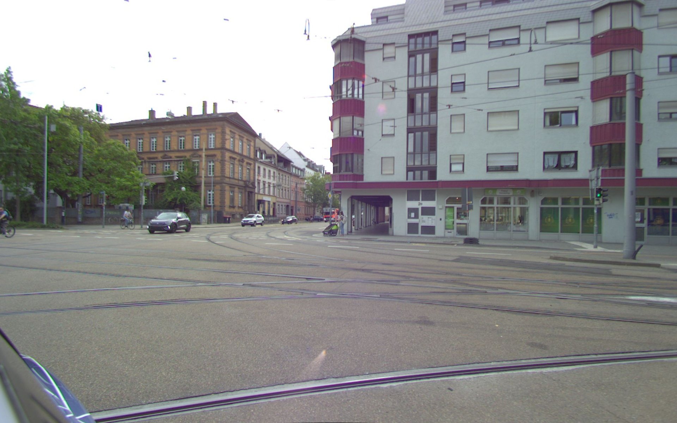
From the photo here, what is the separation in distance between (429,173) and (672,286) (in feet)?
59.0

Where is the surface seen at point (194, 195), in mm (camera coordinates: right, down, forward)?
(-19890, -2007, 50372)

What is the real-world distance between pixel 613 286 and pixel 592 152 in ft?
60.8

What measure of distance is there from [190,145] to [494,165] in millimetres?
45474

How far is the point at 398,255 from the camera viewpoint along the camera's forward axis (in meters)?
12.7

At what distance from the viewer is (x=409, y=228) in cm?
2556

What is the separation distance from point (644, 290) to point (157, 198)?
2353 inches

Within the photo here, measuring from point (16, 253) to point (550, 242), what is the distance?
26354 mm

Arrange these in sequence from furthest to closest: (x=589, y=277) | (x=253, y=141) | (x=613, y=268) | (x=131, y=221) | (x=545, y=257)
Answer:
(x=253, y=141) > (x=131, y=221) > (x=545, y=257) > (x=613, y=268) > (x=589, y=277)

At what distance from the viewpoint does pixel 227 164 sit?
5352 centimetres

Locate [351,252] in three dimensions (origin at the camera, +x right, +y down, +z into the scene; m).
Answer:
(0.72, 1.58, 13.53)

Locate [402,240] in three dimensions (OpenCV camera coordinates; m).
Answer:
(4.13, 1.75, 20.92)

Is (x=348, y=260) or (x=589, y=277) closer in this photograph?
(x=589, y=277)

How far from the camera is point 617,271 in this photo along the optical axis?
9946 mm

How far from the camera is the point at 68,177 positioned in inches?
1393

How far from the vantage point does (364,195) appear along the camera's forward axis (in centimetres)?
2690

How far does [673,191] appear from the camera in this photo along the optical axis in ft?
68.6

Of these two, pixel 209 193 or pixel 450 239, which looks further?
pixel 209 193

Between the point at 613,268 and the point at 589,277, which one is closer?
the point at 589,277

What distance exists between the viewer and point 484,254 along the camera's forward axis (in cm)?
1400

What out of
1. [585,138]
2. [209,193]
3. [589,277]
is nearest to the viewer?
[589,277]

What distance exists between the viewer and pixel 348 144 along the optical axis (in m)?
26.3

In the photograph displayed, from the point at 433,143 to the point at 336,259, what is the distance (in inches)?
762
